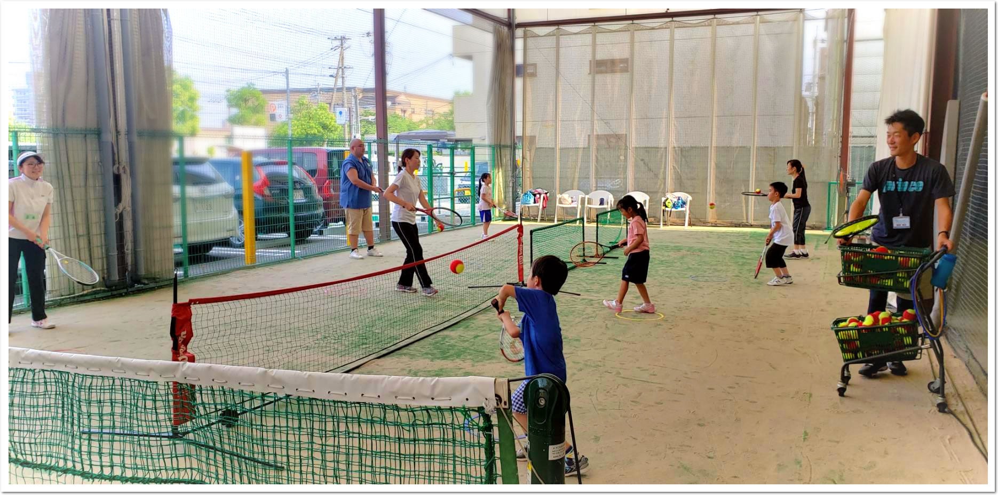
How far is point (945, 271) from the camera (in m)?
4.547
